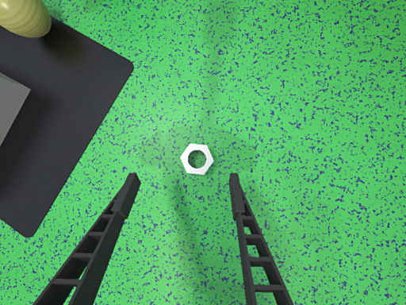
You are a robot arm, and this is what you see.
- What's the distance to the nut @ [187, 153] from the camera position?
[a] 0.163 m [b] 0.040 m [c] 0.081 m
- [a]
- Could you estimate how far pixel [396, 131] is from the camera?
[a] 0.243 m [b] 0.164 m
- [b]
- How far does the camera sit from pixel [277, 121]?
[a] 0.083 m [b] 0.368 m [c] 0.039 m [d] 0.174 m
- [d]
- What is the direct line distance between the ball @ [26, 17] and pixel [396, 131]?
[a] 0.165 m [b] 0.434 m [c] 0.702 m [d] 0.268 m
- [b]
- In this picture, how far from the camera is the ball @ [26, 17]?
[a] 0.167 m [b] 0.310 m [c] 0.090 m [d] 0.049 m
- [a]
